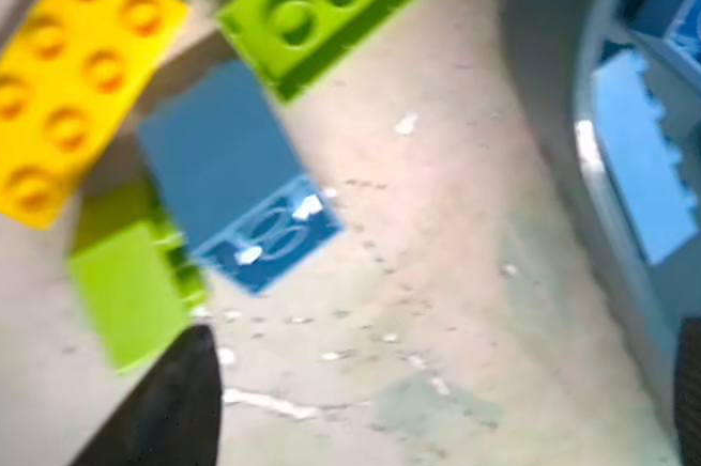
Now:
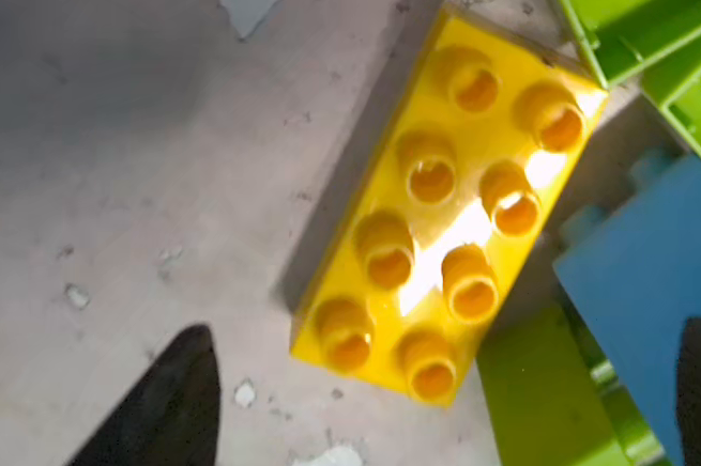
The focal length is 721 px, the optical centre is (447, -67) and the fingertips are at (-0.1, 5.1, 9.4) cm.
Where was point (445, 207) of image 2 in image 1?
[57, 70]
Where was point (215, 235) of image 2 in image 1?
out of view
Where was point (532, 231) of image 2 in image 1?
[122, 94]
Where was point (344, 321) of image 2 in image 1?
out of view
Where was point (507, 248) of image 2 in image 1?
[102, 103]
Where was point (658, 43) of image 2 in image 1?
out of view
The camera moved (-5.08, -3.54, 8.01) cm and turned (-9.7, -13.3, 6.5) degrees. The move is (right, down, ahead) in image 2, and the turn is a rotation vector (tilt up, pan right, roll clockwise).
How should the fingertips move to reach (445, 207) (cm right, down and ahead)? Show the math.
In image 1: (57, 70)
Lens distortion: small
With the camera's turn undone = (57, 70) rotated by (9.7, 13.3, -6.5) degrees = (267, -31)
Disparity in y = -31 - 207 = -238 px
Pixels from centre = -31 - (-67) = 36 px
Depth = (focal length * move down - pixels from centre * move ahead) / disparity = (721 * (-3.54) - 36 * 8.01) / (-238) = (-2552.34 - 288.36) / (-238) = -2840.7 / (-238) = 11.9 cm
Right of the camera ≈ 0.0 cm
Down from the camera ≈ 4.2 cm
From the fingertips = (right, down, depth) - fingertips = (0.0, 4.2, 11.9) - (-0.1, 5.1, 9.4) = (0.1, -0.9, 2.5) cm
Between the fingers? no
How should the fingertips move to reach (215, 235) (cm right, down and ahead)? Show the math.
In image 1: out of view, so can't triangulate
Depth by eye ≈ 13.0 cm
Right of the camera ≈ -4.2 cm
Down from the camera ≈ 5.0 cm
From the fingertips = (right, down, depth) - fingertips = (-4.2, 5.0, 13.0) - (-0.1, 5.1, 9.4) = (-4.1, -0.1, 3.6) cm
Between the fingers? no
